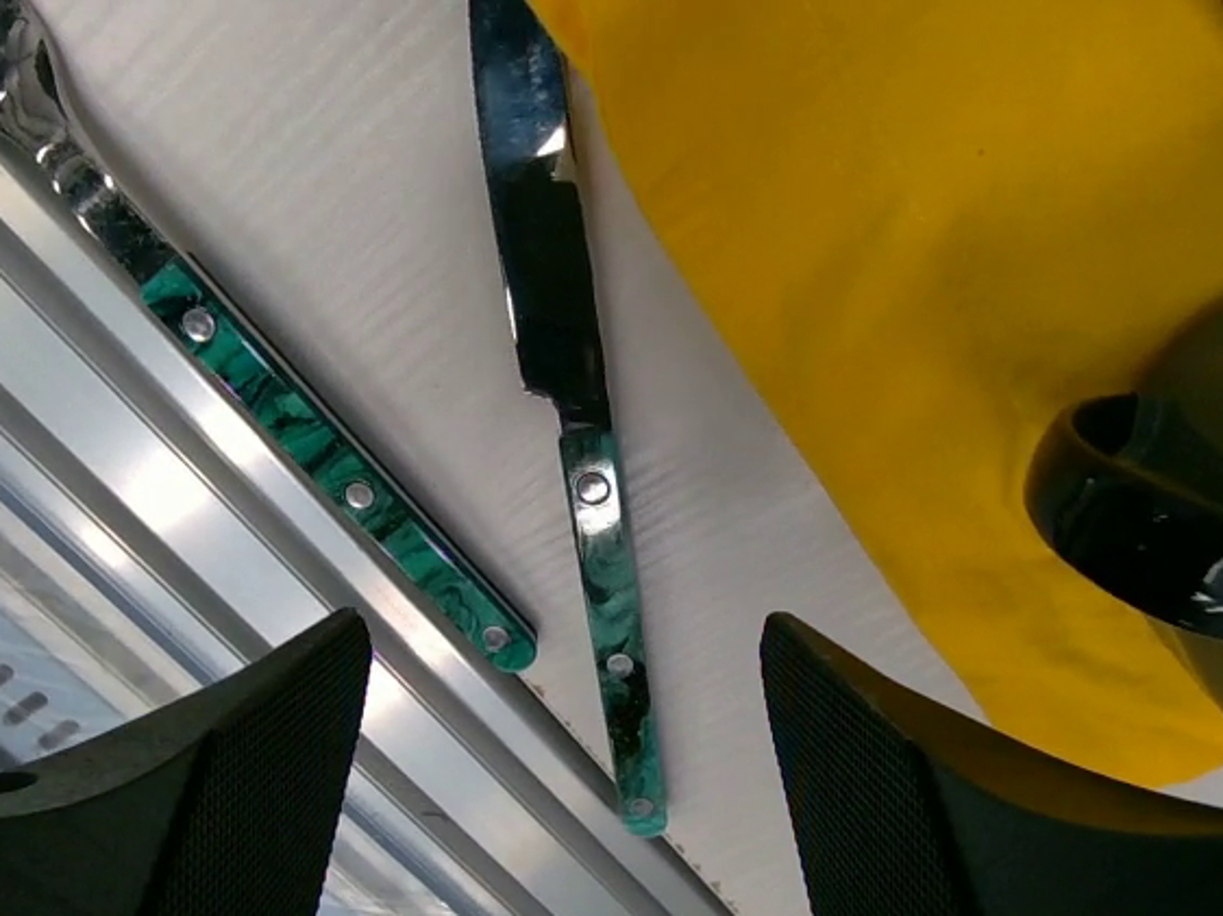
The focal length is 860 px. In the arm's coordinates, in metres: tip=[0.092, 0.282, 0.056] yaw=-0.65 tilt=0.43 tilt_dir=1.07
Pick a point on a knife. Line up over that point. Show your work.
Knife: at (521, 96)
Spot straight below the gripper: (576, 521)
Offset right in the image ≈ -0.009 m
Offset up in the image ≈ 0.083 m
Image right, in the arm's axes = (cos(yaw), sin(yaw)) = (cos(-0.65), sin(-0.65)) = (0.796, -0.605)
Image up, in the arm's axes = (-sin(yaw), cos(yaw)) = (0.605, 0.796)
Move = offset right × image right + offset up × image up = -0.009 × (0.796, -0.605) + 0.083 × (0.605, 0.796) = (0.043, 0.072) m
Target = tip + move = (0.092, 0.282) + (0.043, 0.072) = (0.135, 0.354) m
Distance to move = √(0.043² + 0.072²) = 0.084 m
Lined up to begin with (within 0.02 m)? 0.084 ≥ 0.02, so no
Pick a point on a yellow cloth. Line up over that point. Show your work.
Yellow cloth: at (943, 216)
Spot straight below the gripper: (576, 521)
Offset right in the image ≈ 0.067 m
Offset up in the image ≈ 0.064 m
Image right, in the arm's axes = (cos(yaw), sin(yaw)) = (cos(-0.65), sin(-0.65)) = (0.796, -0.605)
Image up, in the arm's axes = (-sin(yaw), cos(yaw)) = (0.605, 0.796)
Move = offset right × image right + offset up × image up = 0.067 × (0.796, -0.605) + 0.064 × (0.605, 0.796) = (0.092, 0.010) m
Target = tip + move = (0.092, 0.282) + (0.092, 0.010) = (0.184, 0.292) m
Distance to move = √(0.092² + 0.010²) = 0.093 m
Lined up to begin with (within 0.02 m)? 0.093 ≥ 0.02, so no
